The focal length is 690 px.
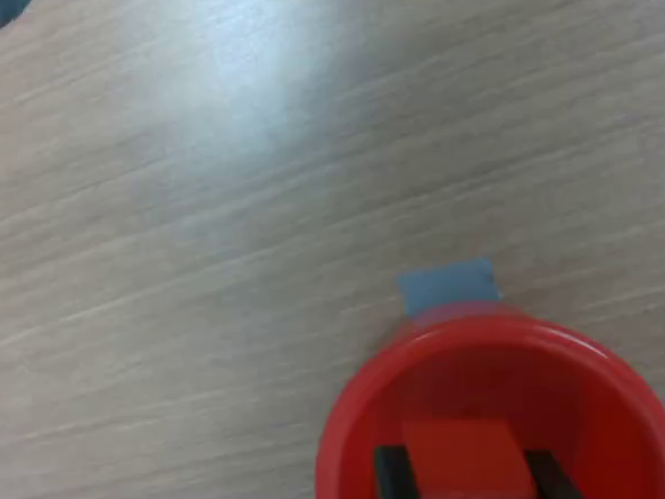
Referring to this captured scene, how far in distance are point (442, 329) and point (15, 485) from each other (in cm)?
19.9

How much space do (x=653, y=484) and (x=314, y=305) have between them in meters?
0.124

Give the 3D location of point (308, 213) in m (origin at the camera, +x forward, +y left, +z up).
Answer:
(0.256, 0.009, 0.013)

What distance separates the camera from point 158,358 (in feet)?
0.882

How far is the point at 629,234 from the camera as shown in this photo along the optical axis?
0.803 ft

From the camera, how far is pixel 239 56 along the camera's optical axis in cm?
25.2

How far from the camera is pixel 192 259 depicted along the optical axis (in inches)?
10.35

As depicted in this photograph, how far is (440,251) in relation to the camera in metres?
0.253

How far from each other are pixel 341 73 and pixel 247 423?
13.6 centimetres

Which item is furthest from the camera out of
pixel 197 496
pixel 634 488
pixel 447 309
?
pixel 197 496

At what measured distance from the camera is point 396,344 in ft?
0.610

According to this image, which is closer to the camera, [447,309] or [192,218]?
[447,309]

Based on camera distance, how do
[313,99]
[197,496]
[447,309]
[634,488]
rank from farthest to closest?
[197,496]
[313,99]
[447,309]
[634,488]

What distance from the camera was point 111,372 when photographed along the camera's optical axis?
271mm

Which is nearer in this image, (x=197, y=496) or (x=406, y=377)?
(x=406, y=377)

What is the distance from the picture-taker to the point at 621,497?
21.0cm

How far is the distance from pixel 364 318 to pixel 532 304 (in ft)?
0.199

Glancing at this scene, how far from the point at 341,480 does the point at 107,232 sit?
13.4 cm

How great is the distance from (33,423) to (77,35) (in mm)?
152

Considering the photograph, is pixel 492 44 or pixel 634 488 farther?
pixel 492 44

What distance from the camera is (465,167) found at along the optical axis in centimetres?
24.8

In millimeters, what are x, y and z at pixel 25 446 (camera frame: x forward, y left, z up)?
(279, 123, -79)

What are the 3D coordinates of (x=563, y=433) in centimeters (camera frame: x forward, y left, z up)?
(24.7, -8.1, -6.5)
